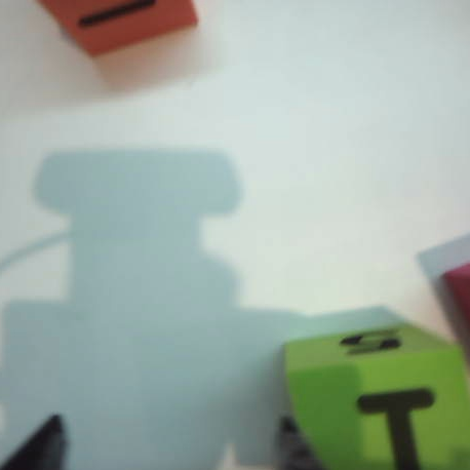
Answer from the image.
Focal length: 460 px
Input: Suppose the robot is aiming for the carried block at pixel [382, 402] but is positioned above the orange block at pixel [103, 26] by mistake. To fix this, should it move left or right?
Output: right
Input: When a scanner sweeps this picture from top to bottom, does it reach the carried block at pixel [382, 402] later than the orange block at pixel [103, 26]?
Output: yes
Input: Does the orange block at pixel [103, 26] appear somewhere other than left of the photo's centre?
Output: no
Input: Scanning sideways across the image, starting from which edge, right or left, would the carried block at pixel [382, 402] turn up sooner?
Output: right
